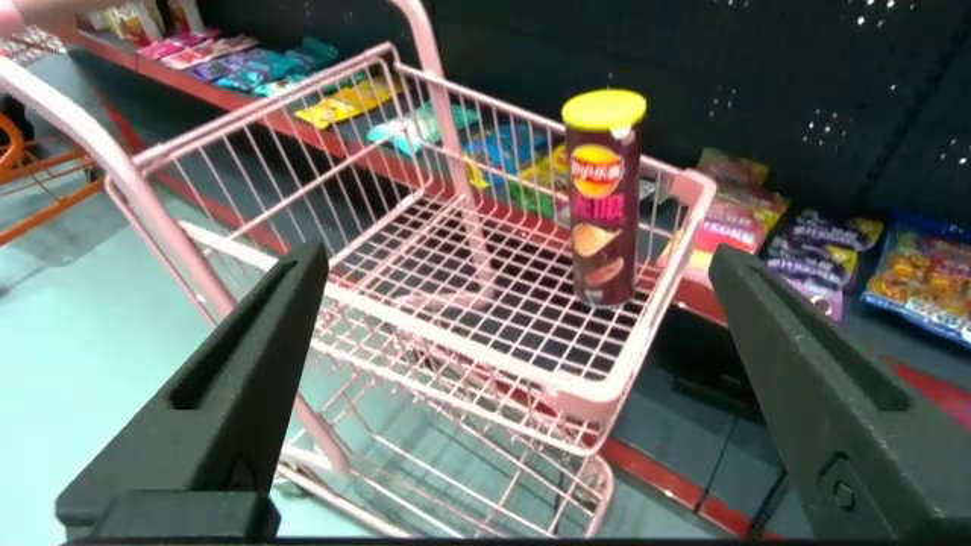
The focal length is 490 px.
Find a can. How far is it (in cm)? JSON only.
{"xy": [604, 112], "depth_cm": 41.3}
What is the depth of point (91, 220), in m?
1.563
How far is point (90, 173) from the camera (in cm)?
172.2
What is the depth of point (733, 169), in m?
0.855
